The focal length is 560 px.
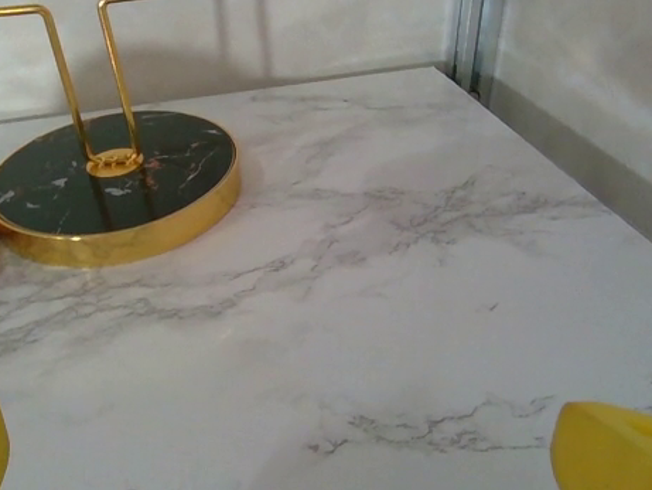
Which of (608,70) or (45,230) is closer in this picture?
(45,230)

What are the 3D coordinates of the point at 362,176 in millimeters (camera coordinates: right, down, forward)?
(23, -44, 361)

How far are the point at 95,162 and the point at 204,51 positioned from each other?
0.174m

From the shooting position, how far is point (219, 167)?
0.328 metres

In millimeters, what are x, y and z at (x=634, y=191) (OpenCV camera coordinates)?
(201, -35, 381)

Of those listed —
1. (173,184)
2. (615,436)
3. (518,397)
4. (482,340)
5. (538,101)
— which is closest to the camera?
(615,436)

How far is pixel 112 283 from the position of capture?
0.278m

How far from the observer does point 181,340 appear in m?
0.249

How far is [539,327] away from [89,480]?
7.70 inches

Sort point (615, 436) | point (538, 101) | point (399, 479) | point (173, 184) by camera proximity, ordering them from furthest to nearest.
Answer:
point (538, 101) > point (173, 184) > point (399, 479) > point (615, 436)

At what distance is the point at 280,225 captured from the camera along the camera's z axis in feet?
1.042

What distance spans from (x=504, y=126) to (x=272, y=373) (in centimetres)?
27.2

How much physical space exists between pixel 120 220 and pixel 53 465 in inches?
5.08

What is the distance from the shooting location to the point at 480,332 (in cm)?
25.6

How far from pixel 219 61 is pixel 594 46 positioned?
0.286 m

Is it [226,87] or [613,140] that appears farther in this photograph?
[226,87]

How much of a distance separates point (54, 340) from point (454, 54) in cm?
42.4

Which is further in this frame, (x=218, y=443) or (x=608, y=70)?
(x=608, y=70)

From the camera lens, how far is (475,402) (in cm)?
22.6

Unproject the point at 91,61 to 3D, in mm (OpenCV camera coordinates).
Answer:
(-193, -151, 435)

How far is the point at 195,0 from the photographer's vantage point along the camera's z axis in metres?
0.431

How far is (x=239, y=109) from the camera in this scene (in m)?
0.440

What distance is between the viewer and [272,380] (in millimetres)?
233
